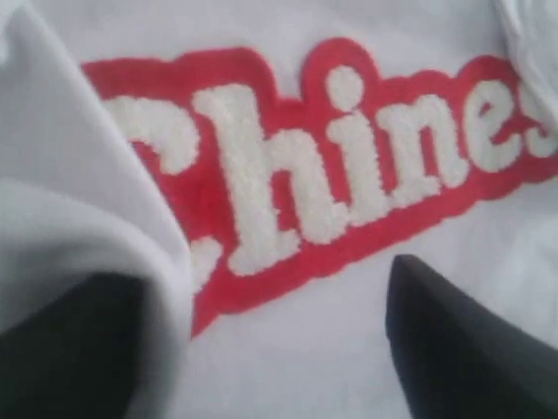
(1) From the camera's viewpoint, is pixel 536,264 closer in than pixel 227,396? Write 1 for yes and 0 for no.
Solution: 0
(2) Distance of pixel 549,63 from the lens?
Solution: 9.0 inches
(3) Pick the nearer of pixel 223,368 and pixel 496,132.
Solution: pixel 223,368
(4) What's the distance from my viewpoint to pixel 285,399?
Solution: 6.6 inches
